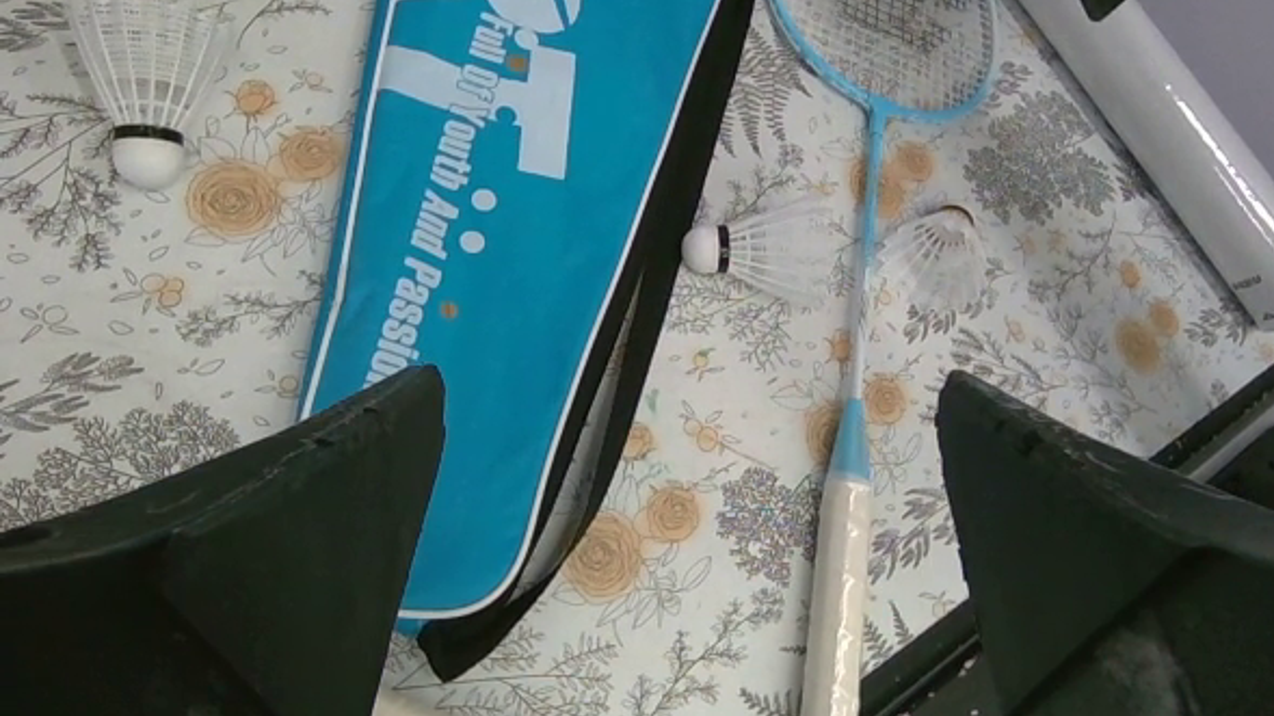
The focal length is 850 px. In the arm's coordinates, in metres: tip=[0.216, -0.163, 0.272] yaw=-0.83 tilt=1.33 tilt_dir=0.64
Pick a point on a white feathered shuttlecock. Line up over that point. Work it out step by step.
White feathered shuttlecock: at (935, 249)
Going straight down, the gripper lands at: (476, 550)
Gap right in the image ~ 0.268 m
Gap up in the image ~ 0.202 m
Image right, in the arm's axes = (cos(yaw), sin(yaw)) = (cos(-0.83), sin(-0.83)) = (0.675, -0.738)
Image up, in the arm's axes = (-sin(yaw), cos(yaw)) = (0.738, 0.675)
Move = gap right * image right + gap up * image up = 0.268 * (0.675, -0.738) + 0.202 * (0.738, 0.675) = (0.330, -0.061) m
New position = tip + move = (0.216, -0.163) + (0.330, -0.061) = (0.546, -0.224) m
Length of the move = sqrt(0.330**2 + (-0.061)**2) = 0.336 m
Lined up before moving (within 0.02 m)? 0.336 >= 0.02, so no
